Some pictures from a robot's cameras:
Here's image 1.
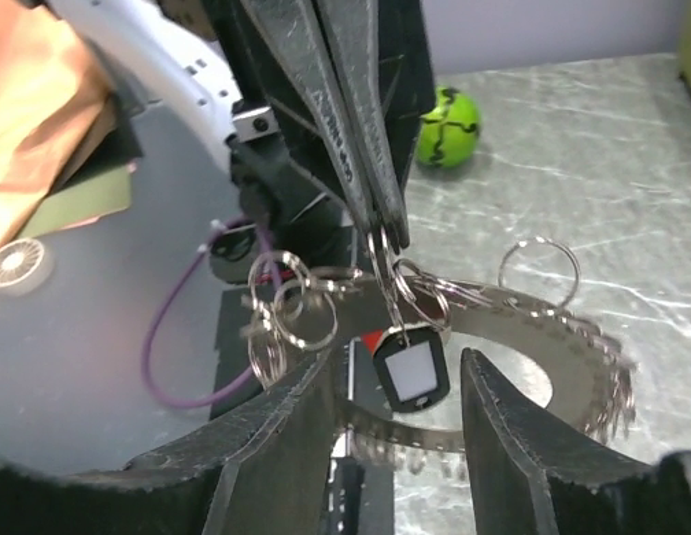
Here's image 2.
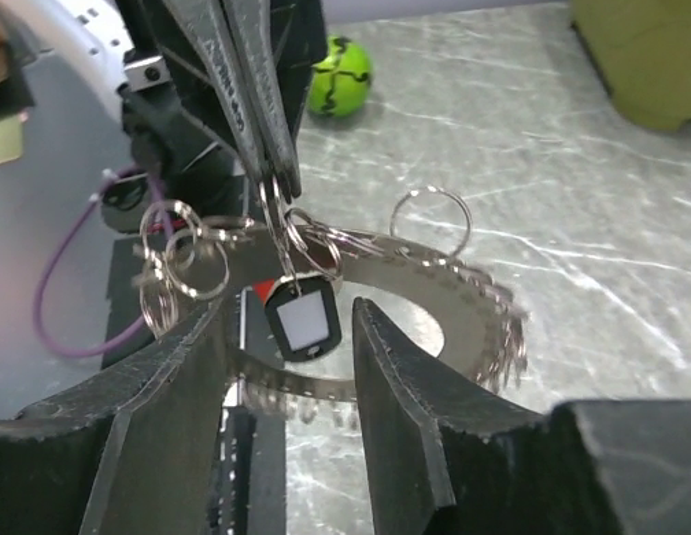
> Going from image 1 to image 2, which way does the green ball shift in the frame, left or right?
left
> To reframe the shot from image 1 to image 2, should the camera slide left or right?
right
